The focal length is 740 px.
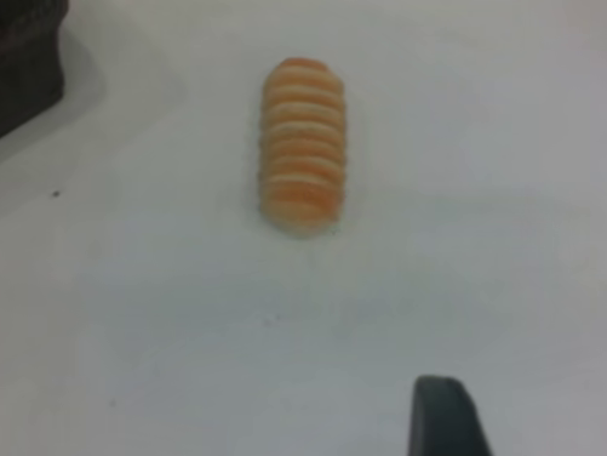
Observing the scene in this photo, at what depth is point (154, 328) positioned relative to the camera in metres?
0.496

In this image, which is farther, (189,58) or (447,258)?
(189,58)

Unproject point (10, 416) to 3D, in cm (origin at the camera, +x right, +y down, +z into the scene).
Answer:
(-18.8, 12.1, 46.5)

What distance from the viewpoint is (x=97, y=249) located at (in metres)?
0.529

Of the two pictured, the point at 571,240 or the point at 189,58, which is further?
the point at 189,58

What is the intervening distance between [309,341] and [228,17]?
0.313 meters

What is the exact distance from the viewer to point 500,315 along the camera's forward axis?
49.9 centimetres

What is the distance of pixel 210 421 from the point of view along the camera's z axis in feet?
1.517

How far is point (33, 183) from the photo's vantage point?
1.837 ft

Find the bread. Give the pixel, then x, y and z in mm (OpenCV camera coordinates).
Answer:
(305, 142), at (2, -60, 523)

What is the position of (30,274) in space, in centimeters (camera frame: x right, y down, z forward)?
(-19.4, 3.3, 51.9)

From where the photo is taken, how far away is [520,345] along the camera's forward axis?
48.8cm

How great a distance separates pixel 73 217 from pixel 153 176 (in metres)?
0.067

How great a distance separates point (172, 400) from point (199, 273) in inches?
3.67

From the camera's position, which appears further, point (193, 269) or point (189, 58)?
point (189, 58)

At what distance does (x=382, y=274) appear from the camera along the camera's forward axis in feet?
1.692

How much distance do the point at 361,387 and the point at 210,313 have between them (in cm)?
11.4

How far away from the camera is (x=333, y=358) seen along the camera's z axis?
1.587 ft
